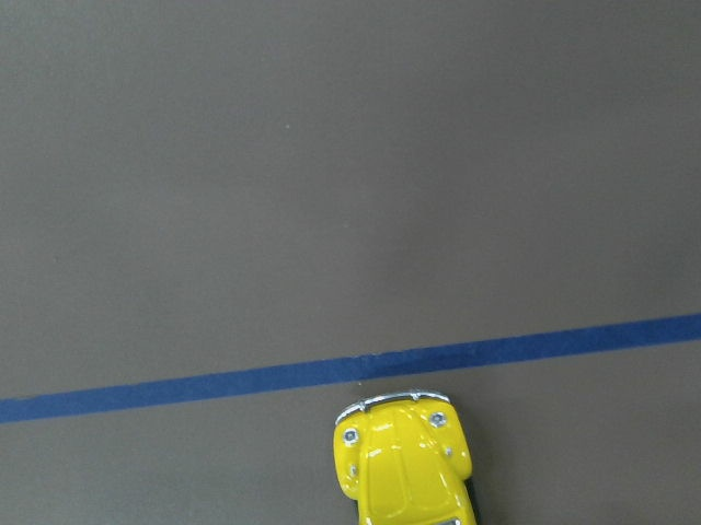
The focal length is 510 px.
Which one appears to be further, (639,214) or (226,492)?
(226,492)

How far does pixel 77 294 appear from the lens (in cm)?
19.8

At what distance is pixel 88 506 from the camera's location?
0.697 ft

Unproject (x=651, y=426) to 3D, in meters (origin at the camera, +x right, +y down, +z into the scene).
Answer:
(0.118, 0.063, 0.198)

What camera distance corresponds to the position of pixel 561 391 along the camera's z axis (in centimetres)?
19.8

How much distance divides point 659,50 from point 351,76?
108 mm

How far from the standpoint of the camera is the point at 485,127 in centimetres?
18.3

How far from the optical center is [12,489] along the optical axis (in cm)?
21.3

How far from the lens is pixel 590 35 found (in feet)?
0.58

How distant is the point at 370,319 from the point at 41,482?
155 mm

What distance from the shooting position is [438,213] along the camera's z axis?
0.19 metres

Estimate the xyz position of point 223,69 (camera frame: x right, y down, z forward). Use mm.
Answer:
(-45, -70, 183)

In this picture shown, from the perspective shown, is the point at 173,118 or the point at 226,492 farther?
the point at 226,492

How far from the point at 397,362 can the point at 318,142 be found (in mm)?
89

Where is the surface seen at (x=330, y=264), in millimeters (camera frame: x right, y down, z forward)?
(-8, 0, 193)

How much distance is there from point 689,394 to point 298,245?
0.529ft

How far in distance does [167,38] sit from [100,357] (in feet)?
0.41

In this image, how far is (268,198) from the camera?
0.622 feet

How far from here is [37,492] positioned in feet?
0.70

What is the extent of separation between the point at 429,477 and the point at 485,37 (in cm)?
15.4
